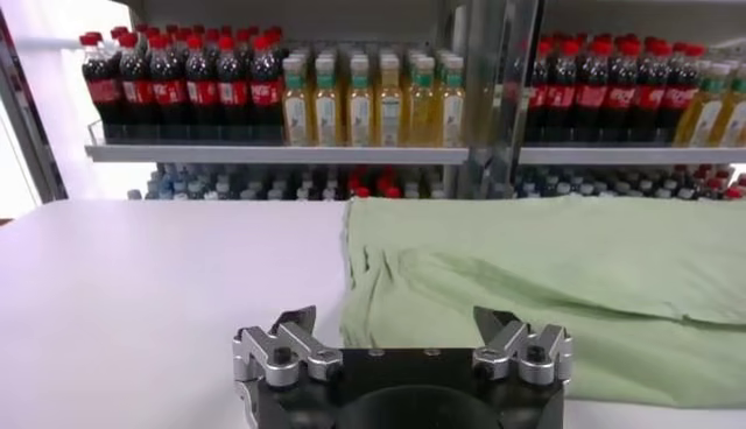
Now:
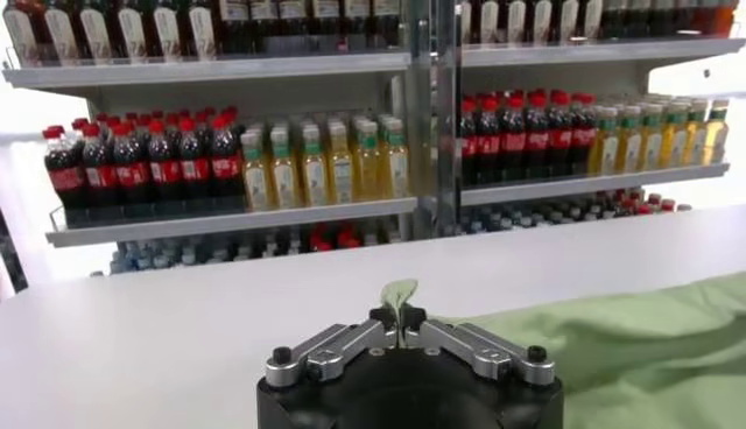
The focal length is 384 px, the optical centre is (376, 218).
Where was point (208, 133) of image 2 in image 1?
[249, 54]
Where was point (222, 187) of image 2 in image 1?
[259, 115]
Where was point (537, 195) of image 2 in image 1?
[607, 161]
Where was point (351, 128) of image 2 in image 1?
[405, 63]
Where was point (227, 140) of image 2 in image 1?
[268, 64]
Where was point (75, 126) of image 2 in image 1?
[113, 34]
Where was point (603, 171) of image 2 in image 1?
[692, 142]
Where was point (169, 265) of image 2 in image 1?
[203, 192]
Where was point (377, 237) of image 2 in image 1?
[418, 186]
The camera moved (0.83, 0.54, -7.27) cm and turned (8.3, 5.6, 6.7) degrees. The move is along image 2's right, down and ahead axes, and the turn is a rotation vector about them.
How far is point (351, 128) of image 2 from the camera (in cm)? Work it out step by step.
Match in image 1: (405, 63)
Lens distortion: small
With the camera's turn undone = (405, 63) rotated by (-8.3, -5.6, -6.7) degrees = (353, 124)
Shift in y = 124 - 128 = -4 px, too small to triangulate
Depth ~ 105.9 cm
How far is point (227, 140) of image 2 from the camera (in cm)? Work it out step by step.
Match in image 1: (268, 64)
Lens distortion: small
With the camera's turn undone = (268, 64) rotated by (-8.3, -5.6, -6.7) degrees = (218, 137)
Shift in x = 218 - 227 = -9 px, too small to triangulate
Depth ~ 92.3 cm
